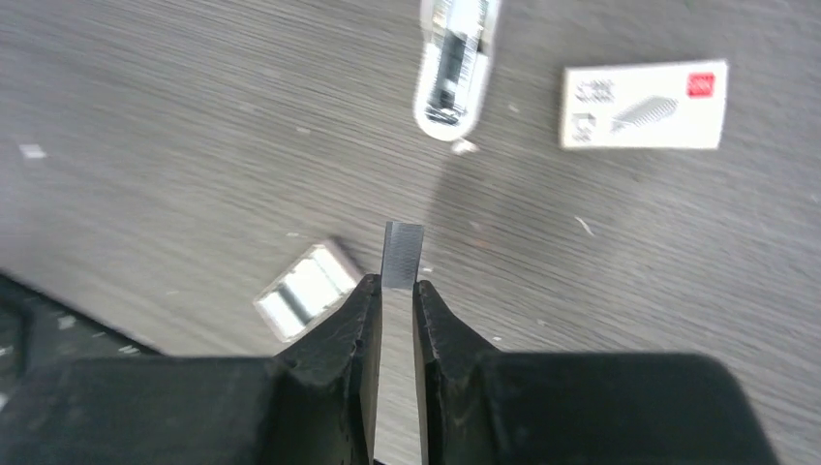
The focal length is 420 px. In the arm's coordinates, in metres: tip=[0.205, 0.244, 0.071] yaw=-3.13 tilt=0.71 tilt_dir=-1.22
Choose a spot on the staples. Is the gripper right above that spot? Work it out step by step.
Staples: pixel (402, 254)
Where the gripper would land: (435, 247)
Error right in the image ≈ 0.004 m
Error up in the image ≈ 0.014 m
Image right, in the arm's axes = (cos(yaw), sin(yaw)) = (cos(-3.13), sin(-3.13)) = (-1.000, -0.012)
Image up, in the arm's axes = (-sin(yaw), cos(yaw)) = (0.012, -1.000)
Move = error right × image right + error up × image up = 0.004 × (-1.000, -0.012) + 0.014 × (0.012, -1.000) = (-0.004, -0.014) m
New position = tip + move = (0.205, 0.244) + (-0.004, -0.014) = (0.201, 0.230) m
Length of the move = √((-0.004)² + (-0.014)²) = 0.015 m
Lined up (within 0.02 m)? 0.015 < 0.02, so yes
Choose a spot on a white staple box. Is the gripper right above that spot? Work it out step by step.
White staple box: pixel (644, 105)
Where the gripper would land: (435, 247)
Error right in the image ≈ 0.084 m
Error up in the image ≈ 0.065 m
Image right, in the arm's axes = (cos(yaw), sin(yaw)) = (cos(-3.13), sin(-3.13)) = (-1.000, -0.012)
Image up, in the arm's axes = (-sin(yaw), cos(yaw)) = (0.012, -1.000)
Move = error right × image right + error up × image up = 0.084 × (-1.000, -0.012) + 0.065 × (0.012, -1.000) = (-0.083, -0.066) m
New position = tip + move = (0.205, 0.244) + (-0.083, -0.066) = (0.122, 0.178) m
Length of the move = √((-0.083)² + (-0.066)²) = 0.106 m
Lined up (within 0.02 m)? 0.106 ≥ 0.02, so no
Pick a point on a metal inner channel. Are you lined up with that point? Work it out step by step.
Metal inner channel: pixel (453, 68)
Where the gripper would land: (435, 247)
Error right in the image ≈ 0.011 m
Error up in the image ≈ 0.082 m
Image right, in the arm's axes = (cos(yaw), sin(yaw)) = (cos(-3.13), sin(-3.13)) = (-1.000, -0.012)
Image up, in the arm's axes = (-sin(yaw), cos(yaw)) = (0.012, -1.000)
Move = error right × image right + error up × image up = 0.011 × (-1.000, -0.012) + 0.082 × (0.012, -1.000) = (-0.010, -0.082) m
New position = tip + move = (0.205, 0.244) + (-0.010, -0.082) = (0.195, 0.162) m
Length of the move = √((-0.010)² + (-0.082)²) = 0.083 m
Lined up (within 0.02 m)? 0.083 ≥ 0.02, so no
